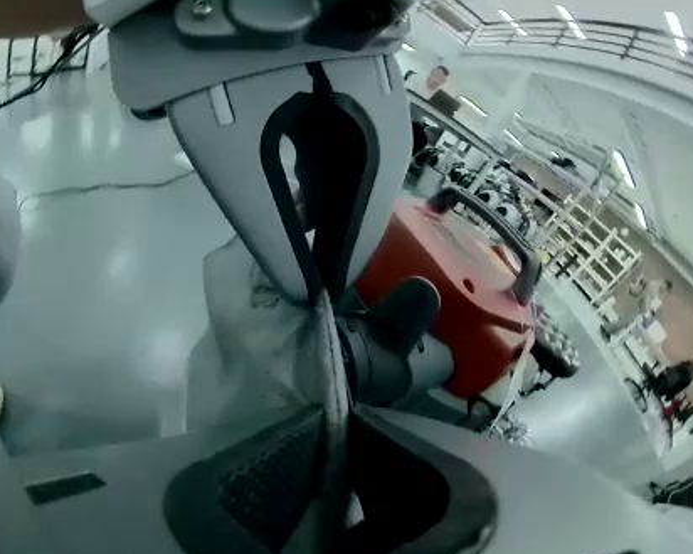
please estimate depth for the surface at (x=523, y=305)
The surface at (x=523, y=305) sits about 19.3cm away.
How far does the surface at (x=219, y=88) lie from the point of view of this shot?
The camera is 7.4cm from the surface at (x=219, y=88).
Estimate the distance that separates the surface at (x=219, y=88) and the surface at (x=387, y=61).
That's roughly 7.2cm.
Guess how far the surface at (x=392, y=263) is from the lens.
Around 18.1cm.
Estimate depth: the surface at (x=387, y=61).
Its depth is about 9.2cm.
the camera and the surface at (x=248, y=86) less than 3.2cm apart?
No
